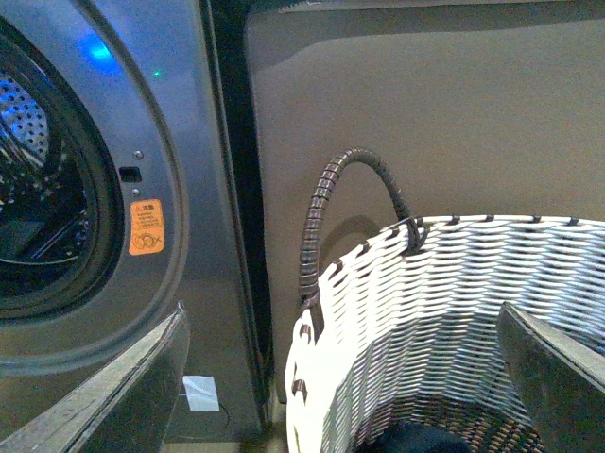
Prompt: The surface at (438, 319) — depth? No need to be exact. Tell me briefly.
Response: The surface at (438, 319) sits about 39 centimeters away.

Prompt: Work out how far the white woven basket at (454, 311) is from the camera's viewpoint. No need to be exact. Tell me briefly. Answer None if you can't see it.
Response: Somewhere near 39 centimeters.

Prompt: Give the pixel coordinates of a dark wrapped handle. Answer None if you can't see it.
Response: (318, 200)

